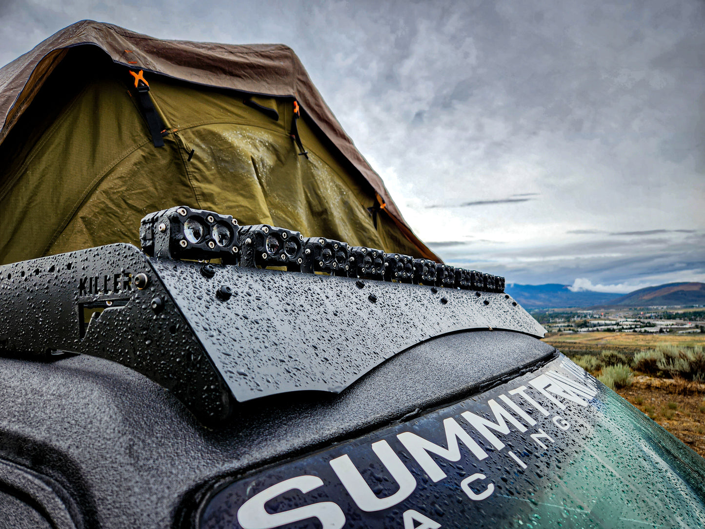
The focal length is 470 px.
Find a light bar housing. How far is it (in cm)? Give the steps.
Location: (190, 235)
Edge pixels: (139, 231), (237, 238)
Size in pixels = sqrt((237 - 139)^2 + (238 - 231)^2) = 98 px
Physical size ≈ 8.5 cm
Distance from the camera = focal length * physical size / size in pixels = 470 * 8.5 / 98 = 40.8 cm
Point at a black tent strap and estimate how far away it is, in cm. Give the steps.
Location: (148, 109)
Edge pixels: (136, 72), (161, 146)
Size in pixels = sqrt((161 - 136)^2 + (146 - 72)^2) = 78 px
Physical size ≈ 18.1 cm
Distance from the camera = focal length * physical size / size in pixels = 470 * 18.1 / 78 = 109.1 cm
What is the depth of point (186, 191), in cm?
115.0
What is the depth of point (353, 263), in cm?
61.6
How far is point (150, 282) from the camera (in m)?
0.36
